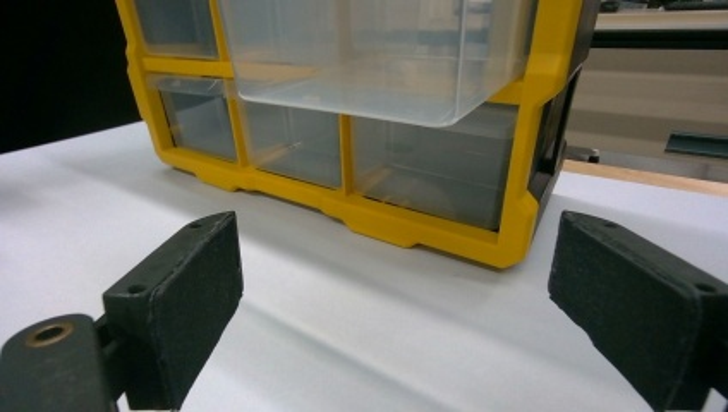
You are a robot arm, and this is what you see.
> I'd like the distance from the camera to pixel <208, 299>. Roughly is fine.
8 centimetres
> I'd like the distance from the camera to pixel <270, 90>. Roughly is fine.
18 centimetres
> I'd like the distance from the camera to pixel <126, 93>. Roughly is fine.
111 centimetres
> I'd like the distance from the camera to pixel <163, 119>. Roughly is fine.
40 centimetres
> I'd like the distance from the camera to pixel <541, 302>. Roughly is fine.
22 centimetres
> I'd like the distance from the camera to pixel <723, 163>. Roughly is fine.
115 centimetres
